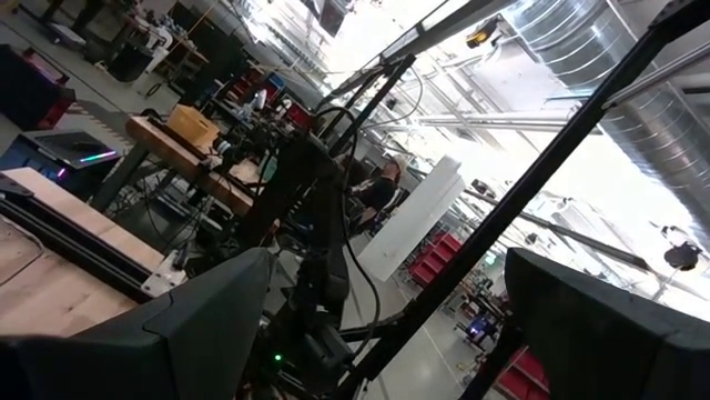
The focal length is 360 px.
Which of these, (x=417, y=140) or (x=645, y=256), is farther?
(x=417, y=140)

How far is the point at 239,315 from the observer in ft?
0.278

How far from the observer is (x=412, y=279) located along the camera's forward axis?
5520 millimetres

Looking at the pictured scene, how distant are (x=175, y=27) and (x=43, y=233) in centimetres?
518.1

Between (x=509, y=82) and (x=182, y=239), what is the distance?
333.4 centimetres

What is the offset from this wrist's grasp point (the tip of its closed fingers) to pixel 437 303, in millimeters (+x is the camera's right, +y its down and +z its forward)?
(146, 177, 590)

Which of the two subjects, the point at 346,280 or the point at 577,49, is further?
the point at 577,49

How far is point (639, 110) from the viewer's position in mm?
2279

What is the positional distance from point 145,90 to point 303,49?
225.6 centimetres

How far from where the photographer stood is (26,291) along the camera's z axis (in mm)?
485

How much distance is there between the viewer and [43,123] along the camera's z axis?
8.286 feet

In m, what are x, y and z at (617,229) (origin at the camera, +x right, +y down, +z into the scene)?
(2.905, 0.294, 3.975)

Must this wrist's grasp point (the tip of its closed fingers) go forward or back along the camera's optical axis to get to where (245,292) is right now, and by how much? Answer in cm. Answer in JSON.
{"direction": "back", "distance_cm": 2.2}

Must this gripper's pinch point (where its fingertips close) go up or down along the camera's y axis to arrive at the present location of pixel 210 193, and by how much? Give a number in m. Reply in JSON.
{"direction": "up", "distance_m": 0.060}

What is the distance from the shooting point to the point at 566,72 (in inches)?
92.99

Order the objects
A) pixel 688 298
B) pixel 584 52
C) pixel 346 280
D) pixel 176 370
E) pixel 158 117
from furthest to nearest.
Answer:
pixel 688 298, pixel 584 52, pixel 158 117, pixel 346 280, pixel 176 370

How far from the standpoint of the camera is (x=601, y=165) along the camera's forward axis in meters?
3.369

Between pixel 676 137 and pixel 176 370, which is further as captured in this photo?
pixel 676 137

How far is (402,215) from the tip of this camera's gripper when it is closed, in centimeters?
505.2

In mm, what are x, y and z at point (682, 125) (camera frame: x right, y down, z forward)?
(2089, -500, 2281)

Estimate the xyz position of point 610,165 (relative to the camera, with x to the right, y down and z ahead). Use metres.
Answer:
(2.319, -0.348, 3.257)

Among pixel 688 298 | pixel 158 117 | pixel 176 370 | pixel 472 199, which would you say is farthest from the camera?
pixel 472 199

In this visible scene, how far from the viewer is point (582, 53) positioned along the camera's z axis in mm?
2220

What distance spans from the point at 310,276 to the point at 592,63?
250.9 cm

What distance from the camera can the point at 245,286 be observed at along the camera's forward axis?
0.087 metres

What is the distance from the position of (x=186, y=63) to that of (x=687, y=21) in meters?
5.359

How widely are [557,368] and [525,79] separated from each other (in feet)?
12.546
